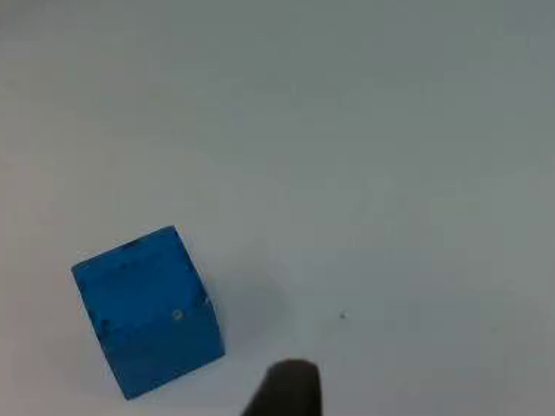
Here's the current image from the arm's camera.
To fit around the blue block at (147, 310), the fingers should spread 0.05 m.
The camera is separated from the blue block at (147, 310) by 0.40 m.
